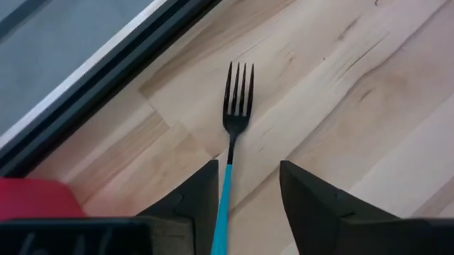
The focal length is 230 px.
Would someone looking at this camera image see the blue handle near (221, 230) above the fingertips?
No.
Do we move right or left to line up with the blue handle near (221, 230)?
Left.
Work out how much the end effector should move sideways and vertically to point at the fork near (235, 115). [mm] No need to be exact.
5 millimetres to the left, 3 millimetres up.
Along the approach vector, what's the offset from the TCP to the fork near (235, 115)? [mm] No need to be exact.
80 millimetres.
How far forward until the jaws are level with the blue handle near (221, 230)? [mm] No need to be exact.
43 millimetres.
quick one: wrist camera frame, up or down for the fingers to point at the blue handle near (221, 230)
Down.
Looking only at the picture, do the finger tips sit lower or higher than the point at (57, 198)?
Higher.
